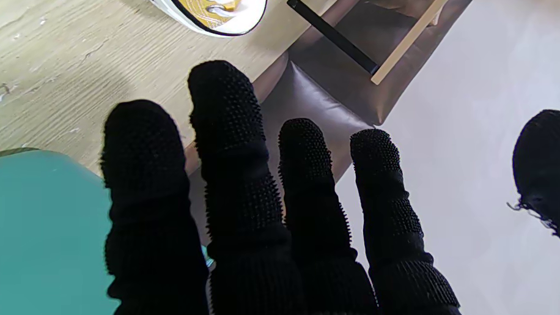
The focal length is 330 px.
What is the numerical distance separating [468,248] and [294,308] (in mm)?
551

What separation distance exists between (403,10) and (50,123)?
2.039ft

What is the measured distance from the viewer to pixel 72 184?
25.2 cm

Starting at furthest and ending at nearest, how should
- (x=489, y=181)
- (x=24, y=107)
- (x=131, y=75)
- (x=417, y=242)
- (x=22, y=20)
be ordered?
(x=489, y=181) → (x=131, y=75) → (x=24, y=107) → (x=22, y=20) → (x=417, y=242)

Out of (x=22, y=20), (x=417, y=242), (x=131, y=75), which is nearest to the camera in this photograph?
(x=417, y=242)

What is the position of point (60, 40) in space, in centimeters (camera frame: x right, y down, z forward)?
(-12.8, -6.9, 21.0)

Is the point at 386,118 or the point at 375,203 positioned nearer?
the point at 375,203

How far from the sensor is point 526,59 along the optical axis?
0.61 m

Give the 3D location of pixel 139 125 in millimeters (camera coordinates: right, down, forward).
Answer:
(-31, -7, 80)

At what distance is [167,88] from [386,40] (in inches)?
17.14

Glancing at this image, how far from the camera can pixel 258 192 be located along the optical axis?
8.3 centimetres

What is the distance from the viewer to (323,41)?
24.16 inches

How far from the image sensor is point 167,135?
0.273 ft

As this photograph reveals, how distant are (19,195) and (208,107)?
0.638 feet

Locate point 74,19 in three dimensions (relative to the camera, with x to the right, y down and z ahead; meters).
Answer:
(-0.118, -0.081, 0.207)

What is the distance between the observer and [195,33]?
33.3 centimetres

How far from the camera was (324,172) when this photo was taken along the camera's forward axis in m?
0.12

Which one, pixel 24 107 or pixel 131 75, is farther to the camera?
pixel 131 75

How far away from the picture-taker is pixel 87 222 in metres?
0.23

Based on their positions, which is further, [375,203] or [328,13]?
[328,13]

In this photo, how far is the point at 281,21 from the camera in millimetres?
494

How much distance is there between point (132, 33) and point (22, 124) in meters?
0.09

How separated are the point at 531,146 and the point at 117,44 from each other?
0.867ft
